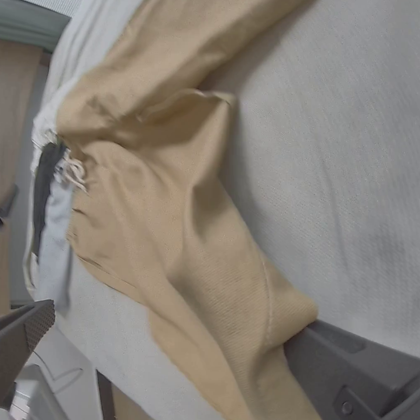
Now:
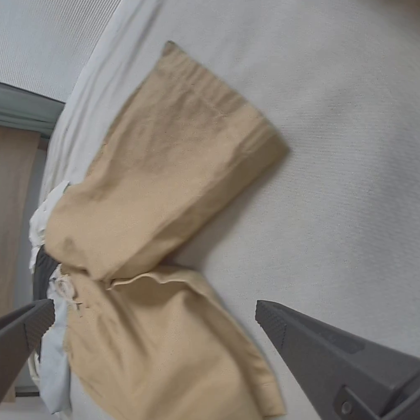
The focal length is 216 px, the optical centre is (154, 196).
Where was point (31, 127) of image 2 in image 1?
[34, 41]
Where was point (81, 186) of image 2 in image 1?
[101, 64]
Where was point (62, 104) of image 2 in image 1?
[68, 17]
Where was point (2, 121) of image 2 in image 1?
[3, 34]
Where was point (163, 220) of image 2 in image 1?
[209, 37]
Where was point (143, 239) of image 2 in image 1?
[186, 57]
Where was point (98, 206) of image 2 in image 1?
[120, 74]
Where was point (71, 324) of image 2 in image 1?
[77, 207]
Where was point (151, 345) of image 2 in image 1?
[181, 176]
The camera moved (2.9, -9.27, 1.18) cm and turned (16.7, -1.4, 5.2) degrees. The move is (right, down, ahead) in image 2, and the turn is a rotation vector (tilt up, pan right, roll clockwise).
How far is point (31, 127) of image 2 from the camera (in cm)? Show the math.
Match in image 1: (34, 41)
Lens distortion: too large to triangulate
Estimated depth ≈ 128.2 cm
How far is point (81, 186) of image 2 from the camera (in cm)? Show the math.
Match in image 1: (101, 64)
Lens distortion: too large to triangulate
Estimated depth ≈ 35.1 cm
